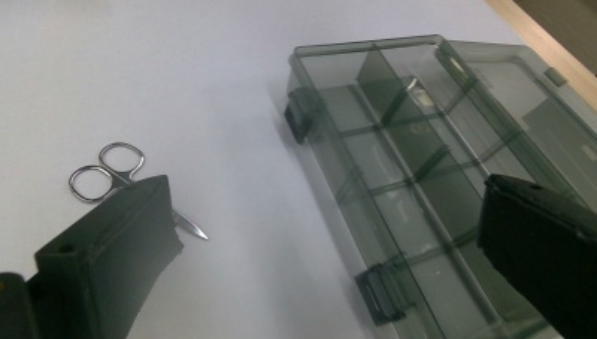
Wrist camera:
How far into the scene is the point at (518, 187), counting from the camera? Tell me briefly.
From where the picture was taken, the point at (518, 187) is about 8.0 centimeters away.
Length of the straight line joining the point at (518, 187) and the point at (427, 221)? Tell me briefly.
The straight-line distance between the point at (518, 187) and the point at (427, 221) is 13.5 centimeters.
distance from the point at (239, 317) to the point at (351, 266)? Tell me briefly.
The distance from the point at (239, 317) to the point at (351, 266) is 6.7 centimeters.
